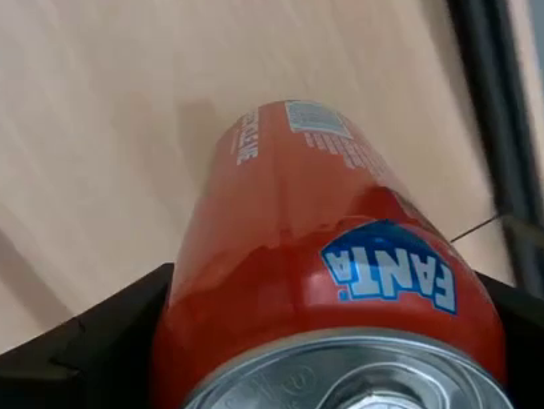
Q1. What's the distance from my viewpoint to the orange Fanta can near (322, 283), in mm?
A1. 61

Q2. Which would the camera see as farther away: the point at (92, 405) or the point at (40, 271)?
A2. point at (40, 271)

Q3. The point at (178, 148) is how far from the camera, in mm?
A3. 176

Q4. What's the z-distance of the point at (95, 325) from the camera, in mm?
A4. 72

Q5. Which is the far one, the point at (91, 116) or the point at (498, 101)?
A5. point at (498, 101)

Q6. How far away does the point at (349, 235) sit from the point where this was shot, in mm?
A6. 67

Q7. Determine the distance from the point at (91, 116) to the orange Fanta can near (322, 283). Measure in mm.
A7. 141

